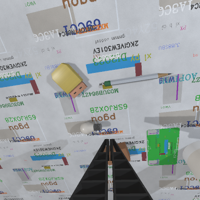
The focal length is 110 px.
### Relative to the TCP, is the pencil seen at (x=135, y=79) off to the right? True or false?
True

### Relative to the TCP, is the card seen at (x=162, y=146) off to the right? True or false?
True

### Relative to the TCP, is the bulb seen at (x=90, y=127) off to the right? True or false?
False

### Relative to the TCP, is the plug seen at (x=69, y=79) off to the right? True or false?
False

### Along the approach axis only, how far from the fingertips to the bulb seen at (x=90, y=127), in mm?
About 43 millimeters along the axis.

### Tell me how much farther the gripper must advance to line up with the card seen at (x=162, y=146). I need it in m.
Estimated 0.048 meters.

